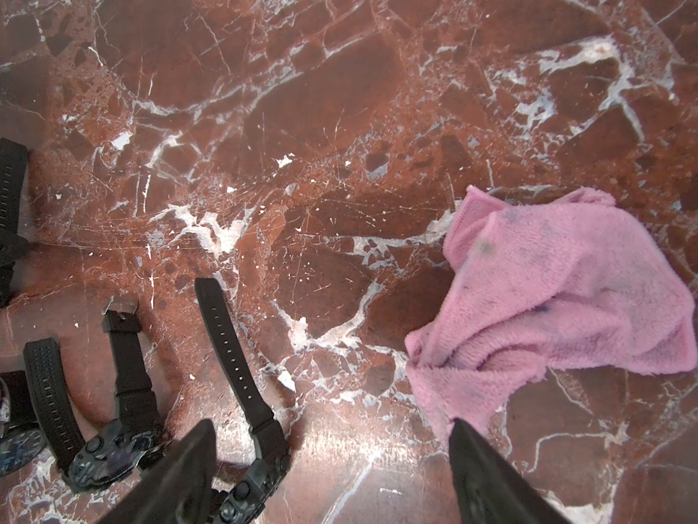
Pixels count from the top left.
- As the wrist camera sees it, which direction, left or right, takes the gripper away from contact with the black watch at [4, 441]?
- Right.
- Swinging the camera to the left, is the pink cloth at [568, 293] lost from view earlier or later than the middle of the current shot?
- Earlier.
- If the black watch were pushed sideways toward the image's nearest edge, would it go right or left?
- Left.
